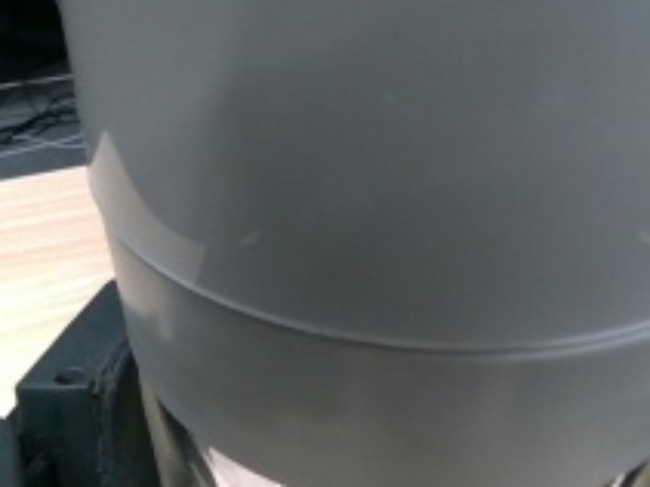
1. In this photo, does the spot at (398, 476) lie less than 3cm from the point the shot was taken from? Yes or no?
no
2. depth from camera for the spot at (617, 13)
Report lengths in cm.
Somewhere near 4cm.
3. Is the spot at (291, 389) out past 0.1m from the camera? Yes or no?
no
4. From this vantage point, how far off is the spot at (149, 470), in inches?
Depth: 3in.
